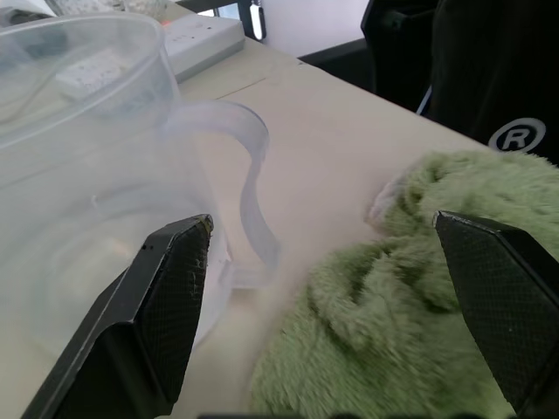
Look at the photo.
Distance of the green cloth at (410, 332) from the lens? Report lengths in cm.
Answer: 9.8 cm.
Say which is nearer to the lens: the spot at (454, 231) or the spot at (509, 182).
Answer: The spot at (454, 231).
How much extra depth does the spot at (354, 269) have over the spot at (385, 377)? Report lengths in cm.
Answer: 3.1 cm.
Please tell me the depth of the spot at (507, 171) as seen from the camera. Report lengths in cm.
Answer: 12.1 cm.
